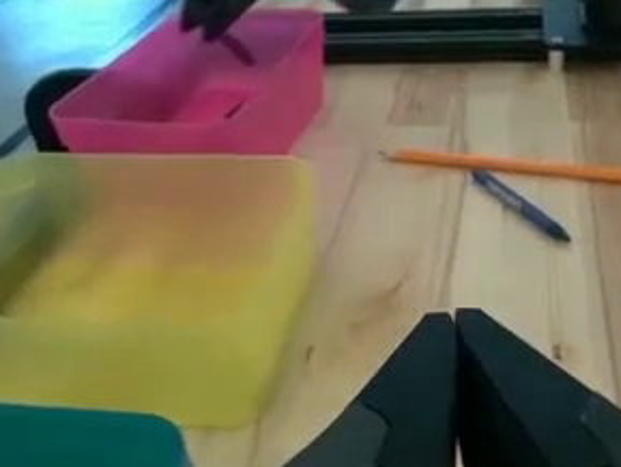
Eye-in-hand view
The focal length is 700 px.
Operator: Please give distance of the spot at pixel 372,302 from the spot at pixel 428,351. In inches, please. Digits only.
Robot: 10.9
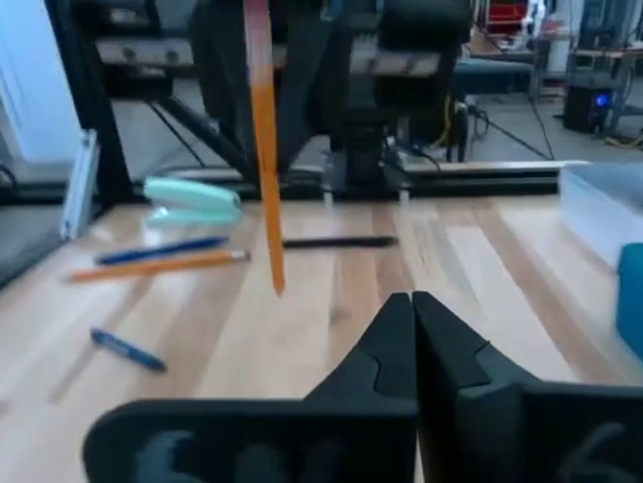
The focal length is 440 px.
Operator: Please give distance of the spot at pixel 206,77 from the spot at pixel 563,346. In inches, please. Digits only.
Robot: 12.1
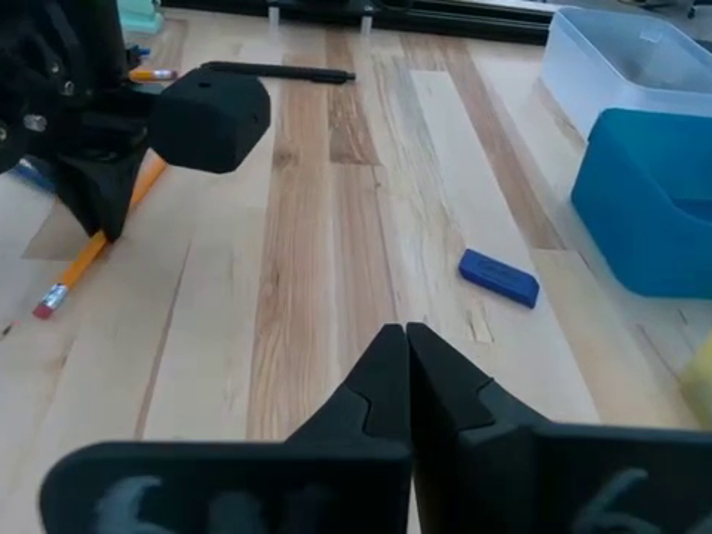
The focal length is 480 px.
Operator: Please give distance of the spot at pixel 555,125 from the spot at pixel 241,322. In inches, please. Digits only.
Robot: 14.5
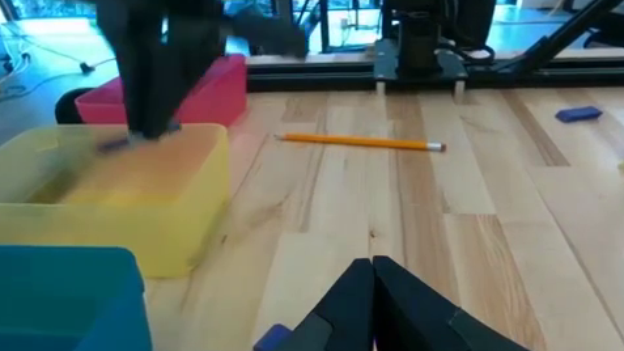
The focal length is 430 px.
Operator: Please give distance of the spot at pixel 215,245 from the spot at pixel 561,318. In inches, please. Digits only.
Robot: 9.8
